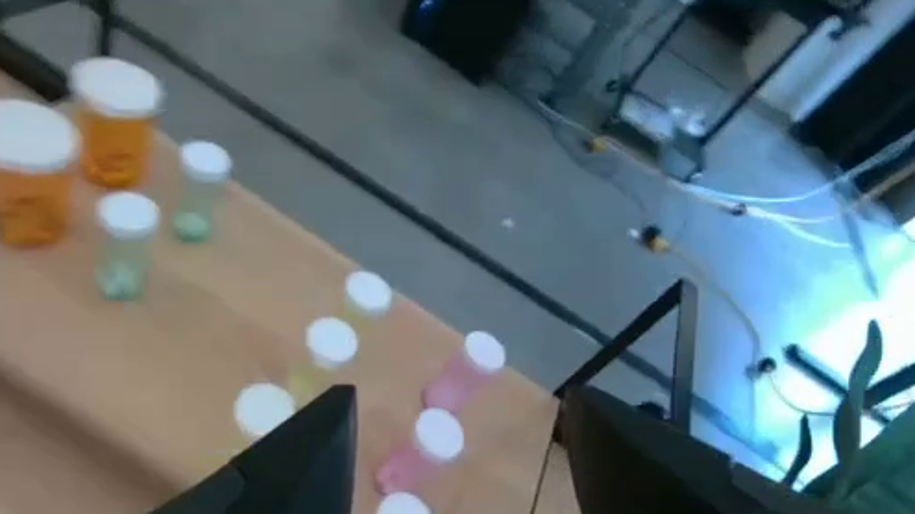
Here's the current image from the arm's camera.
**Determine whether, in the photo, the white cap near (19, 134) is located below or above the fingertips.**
The white cap near (19, 134) appears above the fingertips in the photo.

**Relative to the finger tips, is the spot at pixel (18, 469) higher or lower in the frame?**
In the frame, the spot at pixel (18, 469) appears lower than the finger tips.

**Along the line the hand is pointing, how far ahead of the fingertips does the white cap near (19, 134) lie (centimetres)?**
Roughly 19.3 centimetres ahead of the tips.

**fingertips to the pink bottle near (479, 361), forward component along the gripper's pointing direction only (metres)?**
Roughly 0.212 metres.

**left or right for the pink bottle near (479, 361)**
It's right for the pink bottle near (479, 361).

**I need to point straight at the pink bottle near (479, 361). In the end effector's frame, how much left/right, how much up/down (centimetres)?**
It's 2.7 centimetres to the right and 9.6 centimetres down.

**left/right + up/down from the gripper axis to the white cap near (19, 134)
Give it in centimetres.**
The in-plane displacement from the gripper axis to the white cap near (19, 134) amounts to 19.8 centimetres to the left and 3.2 centimetres up.

